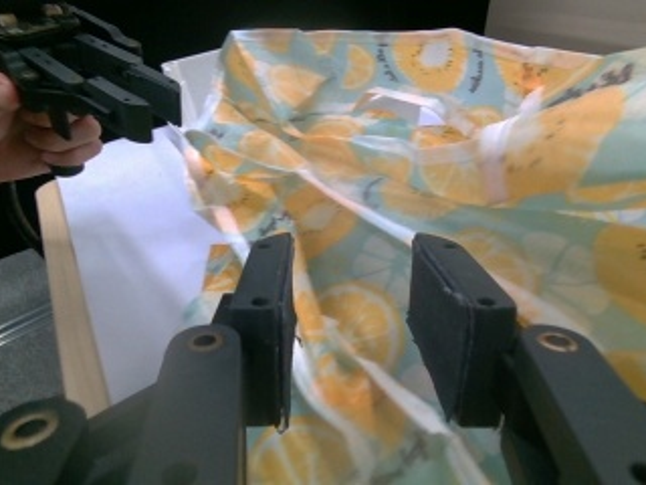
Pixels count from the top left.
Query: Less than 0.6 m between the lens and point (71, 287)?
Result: yes
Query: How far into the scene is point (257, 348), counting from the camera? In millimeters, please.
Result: 73 mm
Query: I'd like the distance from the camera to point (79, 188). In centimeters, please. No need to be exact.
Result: 47 cm
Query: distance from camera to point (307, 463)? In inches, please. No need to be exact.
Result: 5 in
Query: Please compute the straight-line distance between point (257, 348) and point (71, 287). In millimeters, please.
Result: 350 mm
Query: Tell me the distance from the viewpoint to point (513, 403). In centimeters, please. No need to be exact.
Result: 7 cm
